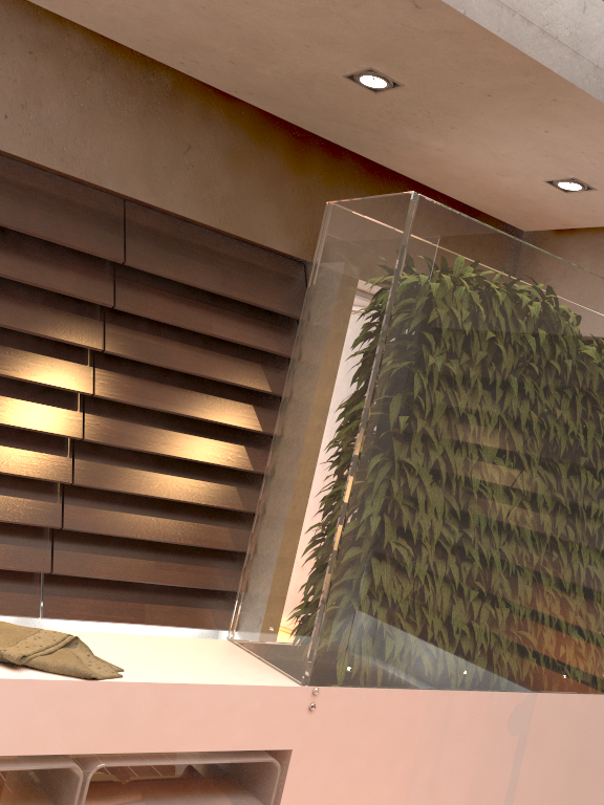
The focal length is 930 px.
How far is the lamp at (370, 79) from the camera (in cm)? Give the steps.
Edges: (346, 76), (400, 86)
True span ≈ 19.9 cm
Apparent span = sqrt((400 - 346)^2 + (86 - 76)^2) = 55 px
Distance = focal length * true span / apparent span = 930 * 19.9 / 55 = 336.5 cm
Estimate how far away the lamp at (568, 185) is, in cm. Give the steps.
Edges: (547, 181), (595, 190)
True span ≈ 21.4 cm
Apparent span = sqrt((595 - 547)^2 + (190 - 181)^2) = 49 px
Distance = focal length * true span / apparent span = 930 * 21.4 / 49 = 406.2 cm
